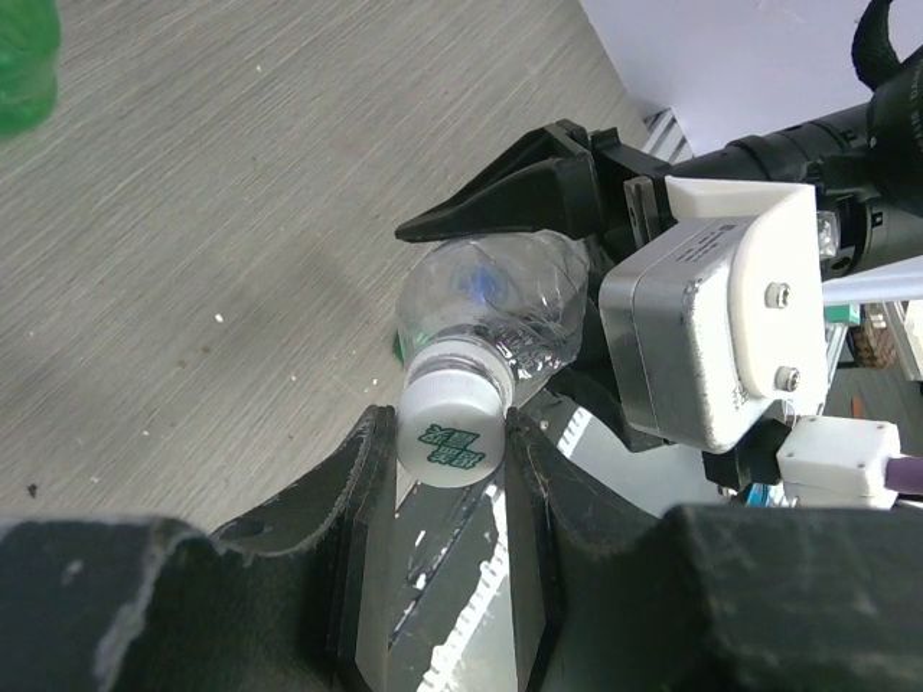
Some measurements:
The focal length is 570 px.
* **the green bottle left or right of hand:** left
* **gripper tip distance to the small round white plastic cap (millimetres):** 17
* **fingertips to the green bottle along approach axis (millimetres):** 154
